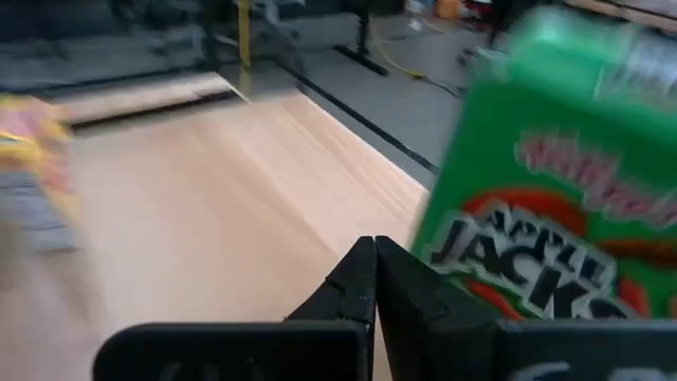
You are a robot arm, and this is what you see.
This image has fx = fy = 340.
which of point (625, 171) and point (358, 133) does the camera see from farther away -> point (358, 133)
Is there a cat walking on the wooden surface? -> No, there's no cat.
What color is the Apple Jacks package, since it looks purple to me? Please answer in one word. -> Green
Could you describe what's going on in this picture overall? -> A dark gripper reaches in from the bottom edge over a light wooden surface, with a packaged cereal close by on the right and a blurry yellowish item on the left. Behind the surface is a grey floor with a yellow cord and some dark equipment legs.
What's the camera depth reading for the green box at (549, 191)? Answer in centimeters. Leave out the unit. -> 8.0
Is point (389, 336) set back farther from the camera than point (235, 175)? True or false? -> false
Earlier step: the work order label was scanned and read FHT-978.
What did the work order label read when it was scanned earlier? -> The work order label read FHT-978.
